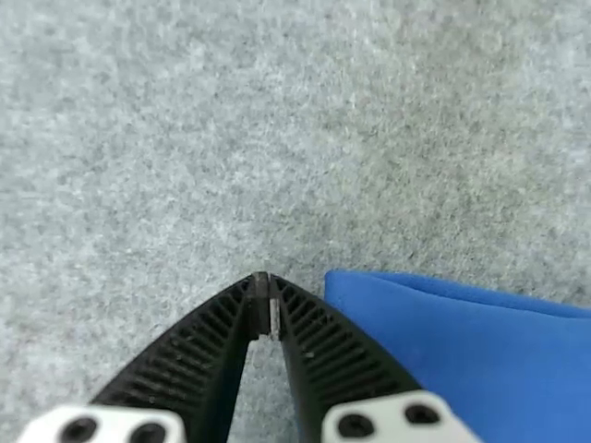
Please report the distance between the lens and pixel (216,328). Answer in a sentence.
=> The z-distance from the camera to pixel (216,328) is 10.3 centimetres.
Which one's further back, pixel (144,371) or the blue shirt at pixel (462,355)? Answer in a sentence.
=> Of pixel (144,371) and the blue shirt at pixel (462,355), the camera is farther from the blue shirt at pixel (462,355).
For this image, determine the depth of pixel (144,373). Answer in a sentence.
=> From the viewpoint of this photo, pixel (144,373) is 8.6 centimetres away.
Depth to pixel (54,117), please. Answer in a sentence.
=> Pixel (54,117) appears at a camera distance of 12.2 centimetres.
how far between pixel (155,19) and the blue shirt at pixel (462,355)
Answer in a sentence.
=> In the real scene, pixel (155,19) and the blue shirt at pixel (462,355) are separated by 13.8 centimetres, point to point.
